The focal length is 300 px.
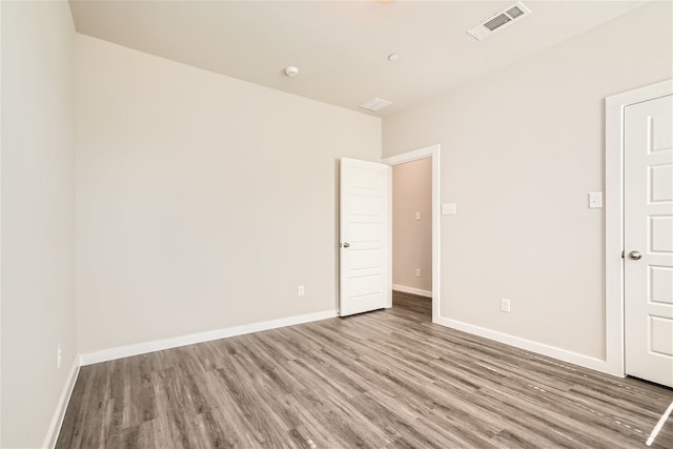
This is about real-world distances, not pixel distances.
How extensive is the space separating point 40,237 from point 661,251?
4054 millimetres

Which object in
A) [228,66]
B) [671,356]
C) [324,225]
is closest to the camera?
[671,356]

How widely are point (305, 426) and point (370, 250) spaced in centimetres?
286

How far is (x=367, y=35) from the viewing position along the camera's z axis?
272 centimetres

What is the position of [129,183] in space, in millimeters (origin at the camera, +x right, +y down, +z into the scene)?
(-1970, -391, 2904)

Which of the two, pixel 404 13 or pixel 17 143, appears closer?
pixel 17 143

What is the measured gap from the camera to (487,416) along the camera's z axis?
1.92 meters

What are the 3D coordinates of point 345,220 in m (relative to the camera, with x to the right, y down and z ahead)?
(0.12, -0.06, 4.22)

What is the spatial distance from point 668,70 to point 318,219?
348 cm

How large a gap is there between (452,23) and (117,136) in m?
3.17

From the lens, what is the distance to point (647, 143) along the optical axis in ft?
7.72

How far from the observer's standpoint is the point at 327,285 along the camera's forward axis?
422 centimetres

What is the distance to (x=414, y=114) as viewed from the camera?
422cm

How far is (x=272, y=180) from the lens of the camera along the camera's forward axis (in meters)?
3.76

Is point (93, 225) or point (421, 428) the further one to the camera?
point (93, 225)

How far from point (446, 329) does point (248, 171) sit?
300 cm

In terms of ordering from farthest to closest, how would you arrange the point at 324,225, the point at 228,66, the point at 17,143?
the point at 324,225, the point at 228,66, the point at 17,143

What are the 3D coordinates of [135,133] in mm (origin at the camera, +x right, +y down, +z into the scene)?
(-1941, -882, 2938)

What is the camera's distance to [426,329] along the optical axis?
11.9ft

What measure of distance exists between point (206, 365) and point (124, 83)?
2.73m

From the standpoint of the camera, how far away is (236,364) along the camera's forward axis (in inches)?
106

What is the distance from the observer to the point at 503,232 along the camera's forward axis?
127 inches

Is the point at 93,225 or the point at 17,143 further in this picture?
the point at 93,225
